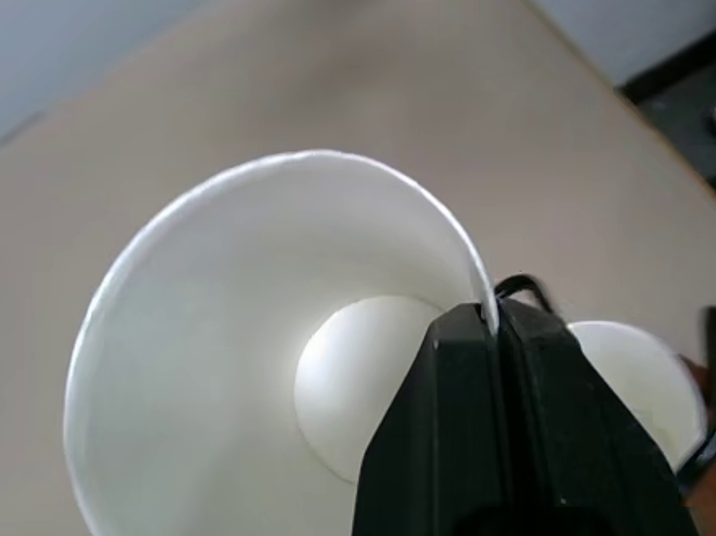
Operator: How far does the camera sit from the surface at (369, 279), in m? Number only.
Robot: 0.14
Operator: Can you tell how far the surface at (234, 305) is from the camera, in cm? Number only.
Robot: 13
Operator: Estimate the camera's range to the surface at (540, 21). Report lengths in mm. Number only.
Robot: 423
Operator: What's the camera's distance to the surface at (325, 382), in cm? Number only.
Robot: 15
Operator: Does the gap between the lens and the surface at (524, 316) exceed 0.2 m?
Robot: no
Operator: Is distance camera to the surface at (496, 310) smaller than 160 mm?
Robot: yes
